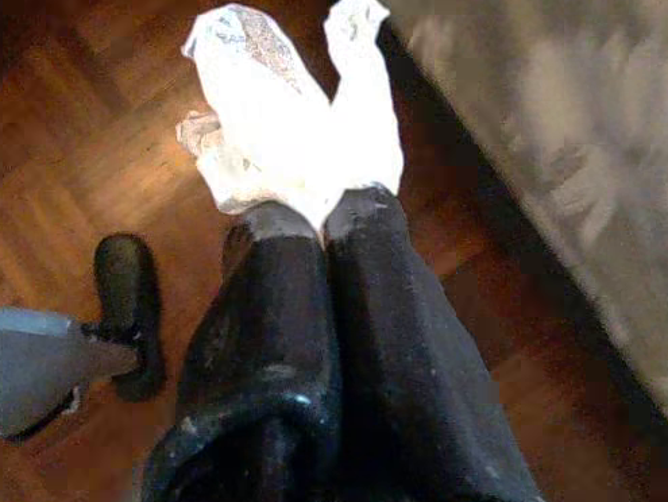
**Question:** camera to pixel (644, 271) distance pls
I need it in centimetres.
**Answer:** Roughly 38.3 cm from the viewpoint.

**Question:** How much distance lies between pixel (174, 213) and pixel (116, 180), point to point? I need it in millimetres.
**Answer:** I get 81 mm.

